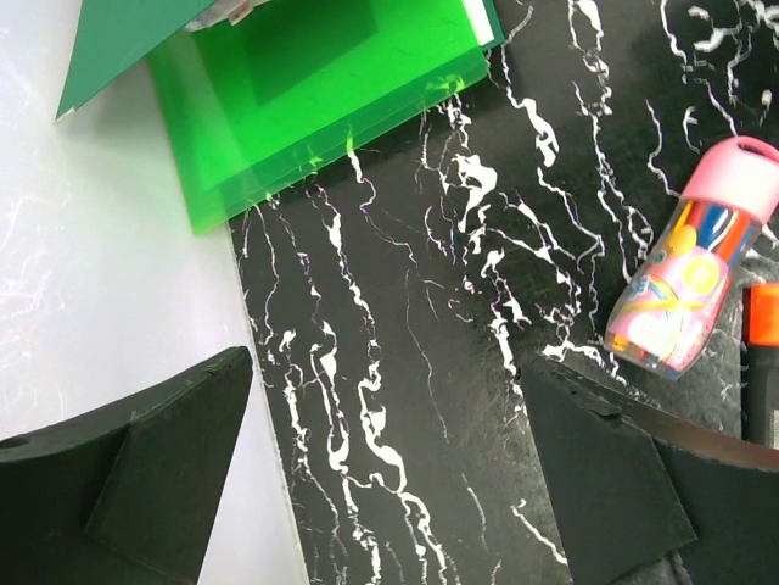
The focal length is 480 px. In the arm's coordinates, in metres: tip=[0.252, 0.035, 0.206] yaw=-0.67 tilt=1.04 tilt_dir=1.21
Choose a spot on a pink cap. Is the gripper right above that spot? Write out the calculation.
Pink cap: at (737, 173)
Spot straight below the gripper: (519, 351)
Offset right in the image ≈ 0.123 m
Offset up in the image ≈ 0.095 m
Image right, in the arm's axes = (cos(yaw), sin(yaw)) = (cos(-0.67), sin(-0.67)) = (0.784, -0.621)
Image up, in the arm's axes = (-sin(yaw), cos(yaw)) = (0.621, 0.784)
Move = offset right * image right + offset up * image up = 0.123 * (0.784, -0.621) + 0.095 * (0.621, 0.784) = (0.155, -0.002) m
Target = tip + move = (0.252, 0.035) + (0.155, -0.002) = (0.407, 0.033) m
Distance to move = sqrt(0.155^2 + (-0.002)^2) = 0.155 m
Lined up (within 0.02 m)? 0.155 >= 0.02, so no
